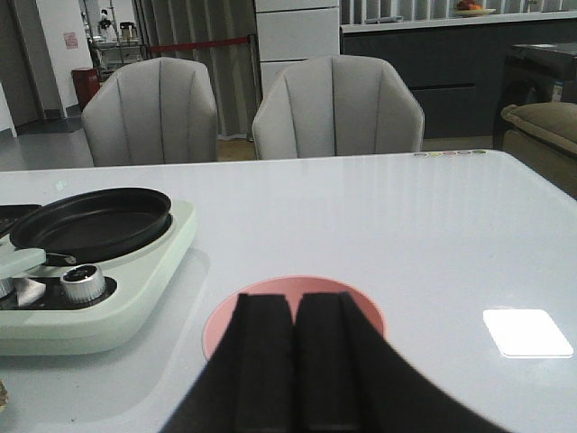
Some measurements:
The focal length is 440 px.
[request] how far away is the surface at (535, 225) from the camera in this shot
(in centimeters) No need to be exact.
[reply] 58 cm
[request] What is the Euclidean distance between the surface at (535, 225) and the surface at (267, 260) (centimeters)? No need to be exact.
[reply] 35 cm
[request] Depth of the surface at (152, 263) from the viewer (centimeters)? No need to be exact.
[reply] 43 cm
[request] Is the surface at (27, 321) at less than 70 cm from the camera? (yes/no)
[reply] yes
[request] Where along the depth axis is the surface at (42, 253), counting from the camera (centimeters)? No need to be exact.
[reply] 39 cm
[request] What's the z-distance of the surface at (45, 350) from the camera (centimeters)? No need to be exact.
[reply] 37 cm
